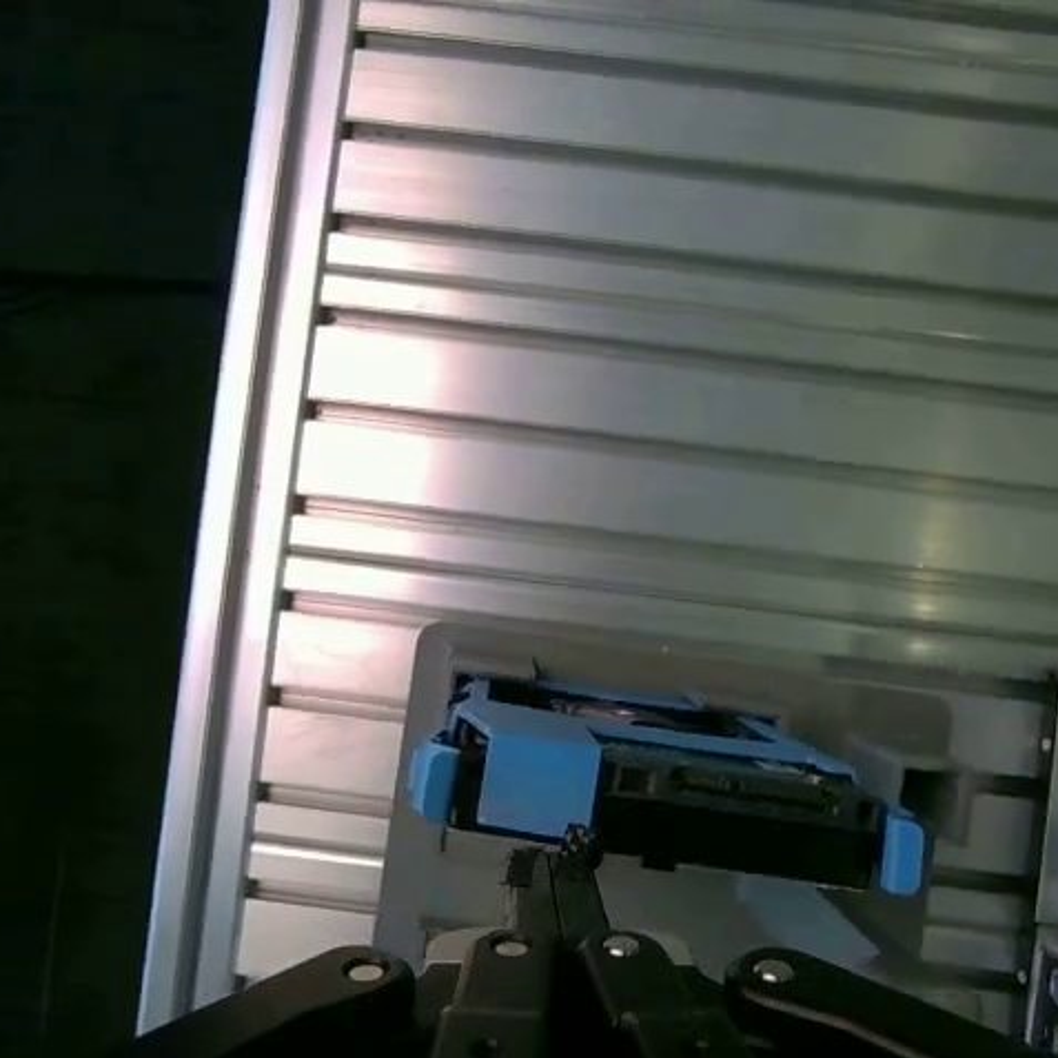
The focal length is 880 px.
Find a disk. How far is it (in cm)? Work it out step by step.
Position in the image: (666, 777)
Edge pixels: (422, 744), (925, 830)
Apparent size = √((925 - 422)² + (830 - 744)²) = 510 px
Actual size ≈ 11.4 cm
Distance from the camera = focal length × actual size / apparent size = 880 × 11.4 / 510 = 19.7 cm
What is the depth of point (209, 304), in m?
1.181
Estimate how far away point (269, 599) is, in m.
0.363
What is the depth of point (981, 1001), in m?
0.353
